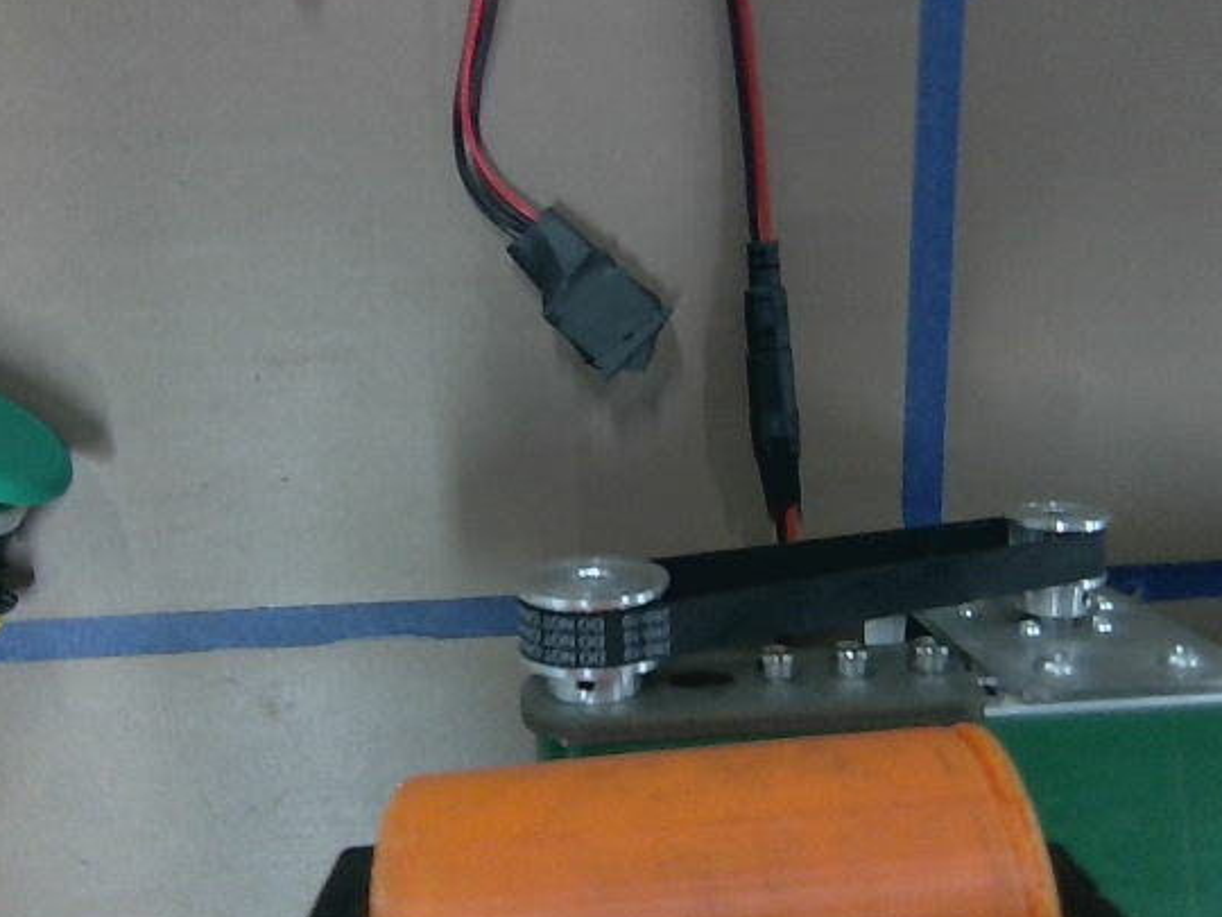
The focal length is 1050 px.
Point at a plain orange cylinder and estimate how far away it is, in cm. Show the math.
Pixel: (840, 884)
Endpoints: (374, 880), (1051, 880)
Apparent span = 1051 - 374 = 677 px
True span: about 7.3 cm
Depth = focal length * true span / apparent span = 1050 * 7.3 / 677 = 11.3 cm
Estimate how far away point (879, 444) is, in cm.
25.1
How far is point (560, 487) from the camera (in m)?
0.247
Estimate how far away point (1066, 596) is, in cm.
21.9
